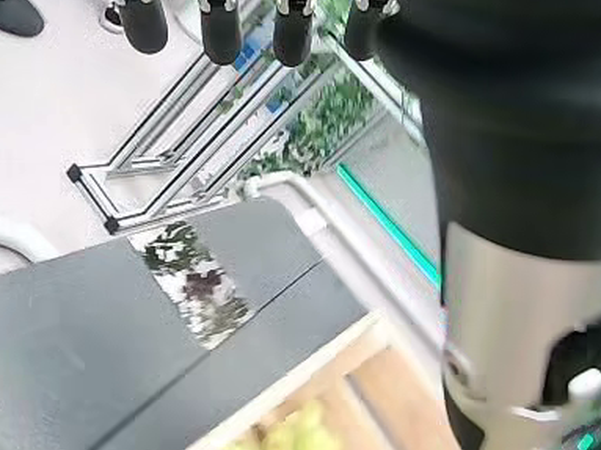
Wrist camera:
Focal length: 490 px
Q: Does the point at (526, 159) lie beyond 4 in of the camera?
A: No
Q: Find the real distance, not the image one, between the point at (41, 157) and the point at (513, 203). A rough figure will do.
A: Approx. 52 in
Q: How big is the depth gap between the point at (82, 193) and the point at (524, 166)? A rough figure will do.
A: Approx. 45 in
